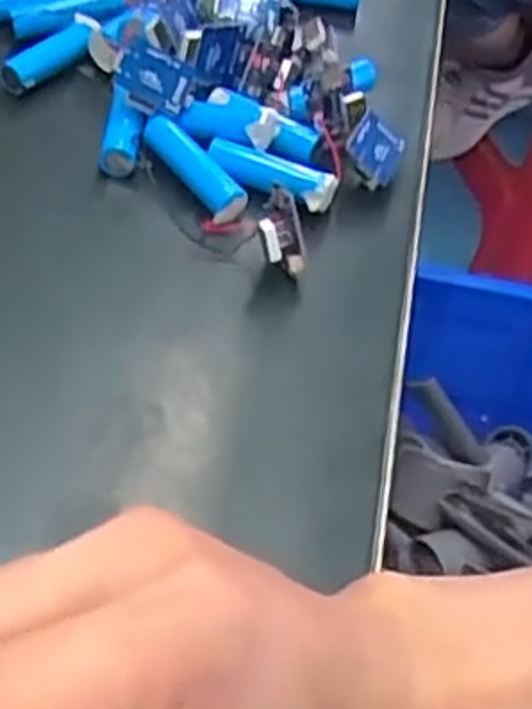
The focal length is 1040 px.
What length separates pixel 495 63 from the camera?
1.306 m

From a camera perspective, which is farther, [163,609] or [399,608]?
[399,608]

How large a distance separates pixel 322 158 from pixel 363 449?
0.129 metres

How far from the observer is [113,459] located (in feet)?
1.017

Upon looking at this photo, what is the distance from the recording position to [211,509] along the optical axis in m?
0.311

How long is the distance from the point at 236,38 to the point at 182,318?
127 millimetres

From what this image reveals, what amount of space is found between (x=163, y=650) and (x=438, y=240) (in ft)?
4.406

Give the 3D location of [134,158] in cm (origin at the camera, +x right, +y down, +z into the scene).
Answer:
(-5.0, -7.4, 39.0)

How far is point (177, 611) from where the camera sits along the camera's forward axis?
188mm

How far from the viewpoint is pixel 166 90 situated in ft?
1.292

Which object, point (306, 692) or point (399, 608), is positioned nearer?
point (306, 692)

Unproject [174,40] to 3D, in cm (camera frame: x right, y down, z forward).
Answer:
(-3.7, -12.5, 41.0)

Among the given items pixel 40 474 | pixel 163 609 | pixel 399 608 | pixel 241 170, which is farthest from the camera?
pixel 241 170

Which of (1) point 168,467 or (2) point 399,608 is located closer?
(2) point 399,608

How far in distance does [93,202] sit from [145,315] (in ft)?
0.214

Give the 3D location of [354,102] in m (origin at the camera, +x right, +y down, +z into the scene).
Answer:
(0.034, -0.098, 0.406)

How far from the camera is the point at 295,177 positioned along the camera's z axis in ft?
1.283

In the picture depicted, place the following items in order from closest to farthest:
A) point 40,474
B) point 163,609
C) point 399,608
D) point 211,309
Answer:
point 163,609, point 399,608, point 40,474, point 211,309

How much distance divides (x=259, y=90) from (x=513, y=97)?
105.4cm

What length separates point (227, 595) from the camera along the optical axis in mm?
195

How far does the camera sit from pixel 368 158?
0.397 m

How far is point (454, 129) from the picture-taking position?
4.625 ft

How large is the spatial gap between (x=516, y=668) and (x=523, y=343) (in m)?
0.765
